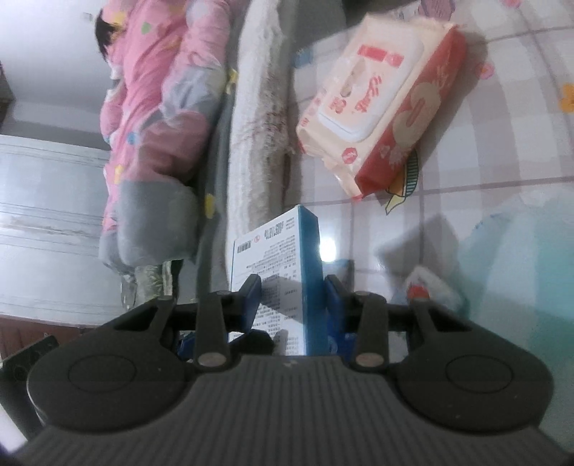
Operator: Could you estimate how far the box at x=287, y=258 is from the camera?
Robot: 13.5 centimeters
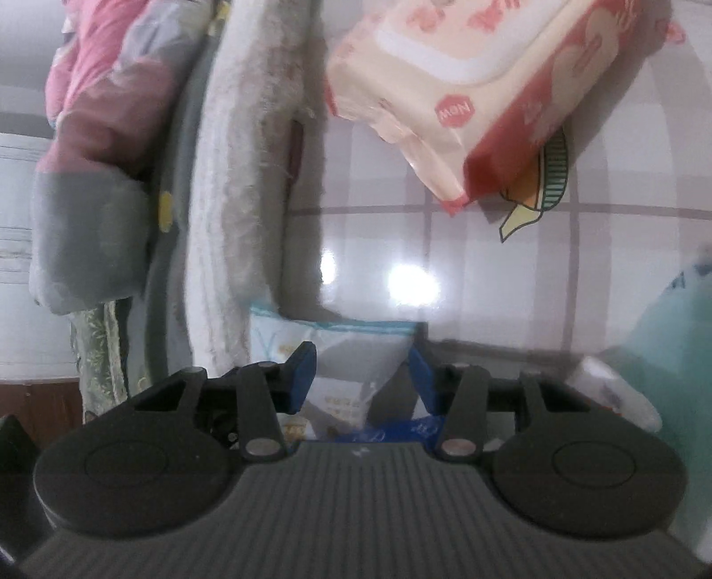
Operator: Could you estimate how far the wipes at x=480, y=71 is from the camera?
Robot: 9.7 centimeters
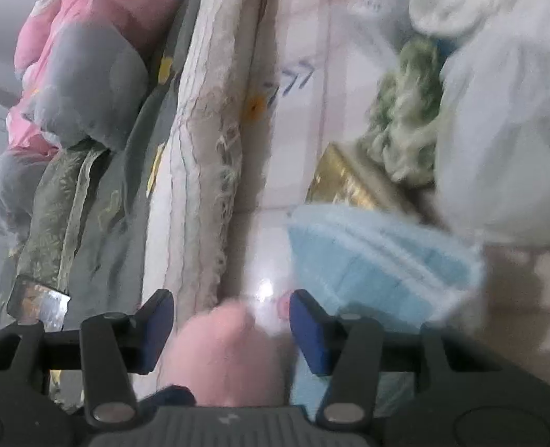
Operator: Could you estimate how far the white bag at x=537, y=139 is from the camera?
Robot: 11.4 centimeters
